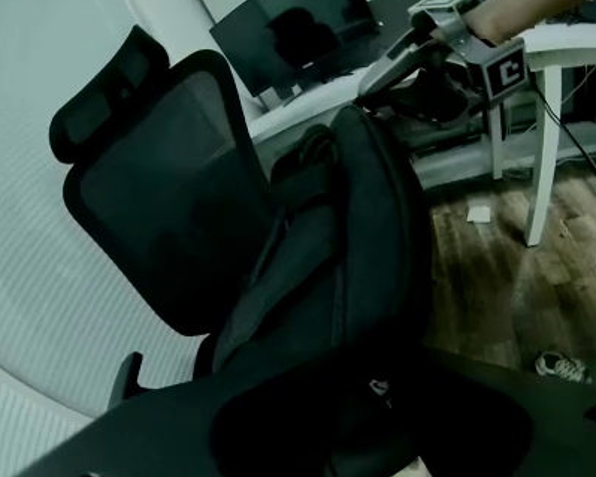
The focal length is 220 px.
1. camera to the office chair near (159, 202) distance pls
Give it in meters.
It's 0.513 m away.
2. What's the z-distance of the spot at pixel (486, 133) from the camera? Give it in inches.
44.9 in, roughly.
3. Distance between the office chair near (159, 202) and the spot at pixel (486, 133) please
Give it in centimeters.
It's about 186.0 cm.
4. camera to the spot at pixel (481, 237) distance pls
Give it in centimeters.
I'd estimate 83.1 cm.
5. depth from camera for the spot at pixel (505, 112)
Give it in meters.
Somewhere near 0.891 m.
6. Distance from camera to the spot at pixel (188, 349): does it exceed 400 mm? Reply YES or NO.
YES
